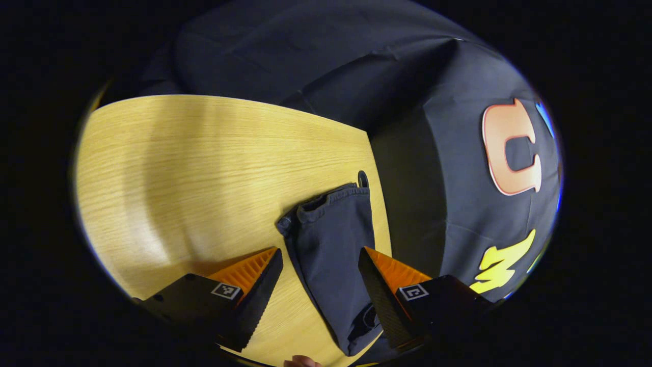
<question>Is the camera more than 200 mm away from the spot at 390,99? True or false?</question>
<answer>true</answer>
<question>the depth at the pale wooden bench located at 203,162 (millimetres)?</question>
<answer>That's 93 mm.</answer>
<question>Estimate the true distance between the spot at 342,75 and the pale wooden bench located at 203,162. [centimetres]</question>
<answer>Best guess: 44.8 cm.</answer>
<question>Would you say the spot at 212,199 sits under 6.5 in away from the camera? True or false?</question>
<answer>true</answer>
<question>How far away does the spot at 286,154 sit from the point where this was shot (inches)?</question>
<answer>Maybe 6.4 in.</answer>
